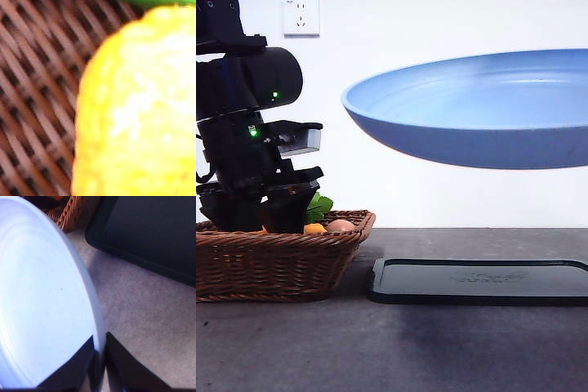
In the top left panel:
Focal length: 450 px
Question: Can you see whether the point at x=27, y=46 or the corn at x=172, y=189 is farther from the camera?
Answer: the point at x=27, y=46

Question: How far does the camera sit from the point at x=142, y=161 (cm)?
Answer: 8.8 centimetres, roughly.

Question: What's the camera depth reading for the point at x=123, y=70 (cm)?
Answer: Around 9.3 centimetres.

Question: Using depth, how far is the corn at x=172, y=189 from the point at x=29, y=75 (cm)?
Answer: Estimated: 7.2 centimetres.

